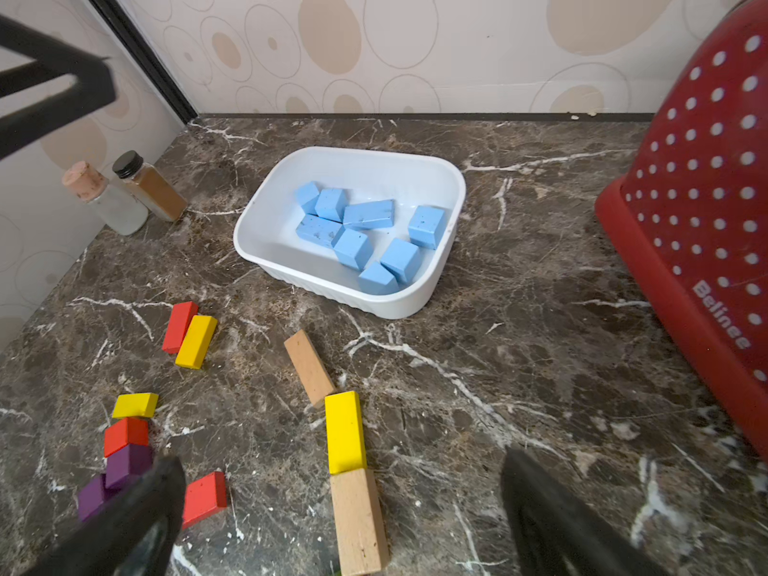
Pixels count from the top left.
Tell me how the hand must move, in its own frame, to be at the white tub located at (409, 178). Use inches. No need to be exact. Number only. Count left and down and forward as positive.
[-3, -1, +12]
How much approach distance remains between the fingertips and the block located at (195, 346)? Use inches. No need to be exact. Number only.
10
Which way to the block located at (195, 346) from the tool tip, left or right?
left
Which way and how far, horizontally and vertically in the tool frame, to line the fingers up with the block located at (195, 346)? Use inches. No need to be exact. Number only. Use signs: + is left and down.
[+7, +6]
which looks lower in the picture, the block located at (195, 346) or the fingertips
the fingertips
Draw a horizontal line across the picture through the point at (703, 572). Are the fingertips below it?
no
